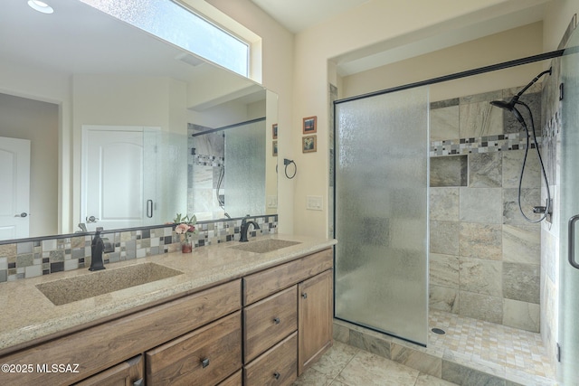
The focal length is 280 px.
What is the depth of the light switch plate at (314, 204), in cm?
252.1
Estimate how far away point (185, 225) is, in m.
1.74
